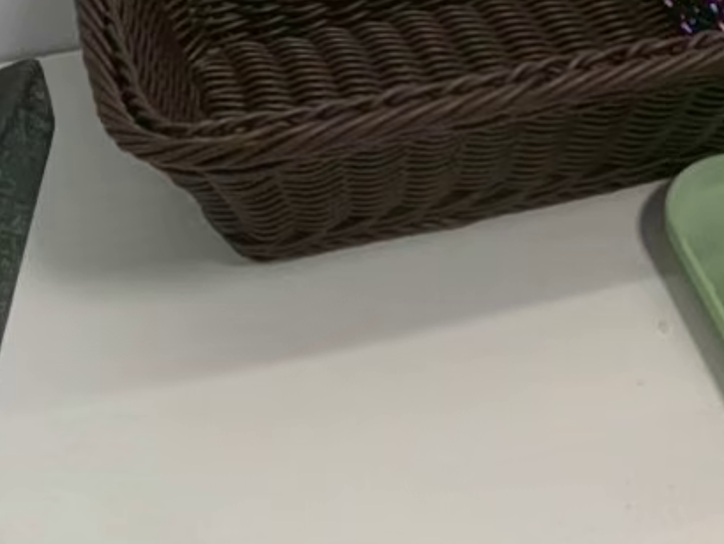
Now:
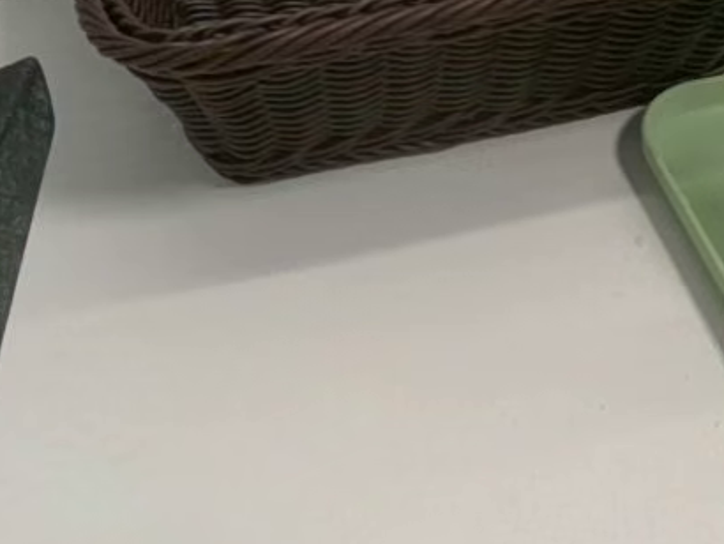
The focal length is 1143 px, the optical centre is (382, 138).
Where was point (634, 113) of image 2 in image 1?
[657, 188]
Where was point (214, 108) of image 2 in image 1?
[234, 196]
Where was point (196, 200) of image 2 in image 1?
[212, 279]
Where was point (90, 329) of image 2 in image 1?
[108, 418]
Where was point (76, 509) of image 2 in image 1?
out of view
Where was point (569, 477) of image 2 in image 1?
out of view
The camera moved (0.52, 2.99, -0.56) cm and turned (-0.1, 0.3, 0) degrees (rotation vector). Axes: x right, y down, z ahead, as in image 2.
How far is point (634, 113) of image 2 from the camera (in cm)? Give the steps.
Match in image 1: (657, 188)
Lens distortion: small
Without the rotation = (657, 188) rotated by (0.1, -0.3, 0) degrees = (651, 186)
Shift in y = 186 - 113 = 73 px
Pixels from centre = 186 - 138 = 48 px
Depth = (focal length * move down - pixels from centre * move ahead) / shift = (1143 * 2.99 - 48 * (-0.56)) / 73 = (3417.57 - (-26.88)) / 73 = 3444.45 / 73 = 47.2 cm
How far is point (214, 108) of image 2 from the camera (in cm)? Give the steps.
Match in image 1: (234, 196)
Lens distortion: small
Without the rotation = (234, 196) rotated by (0.1, -0.3, 0) degrees = (228, 194)
Shift in y = 194 - 108 = 86 px
Pixels from centre = 194 - 138 = 56 px
Depth = (focal length * move down - pixels from centre * move ahead) / shift = (1143 * 2.99 - 56 * (-0.56)) / 86 = (3417.57 - (-31.36)) / 86 = 3448.93 / 86 = 40.1 cm
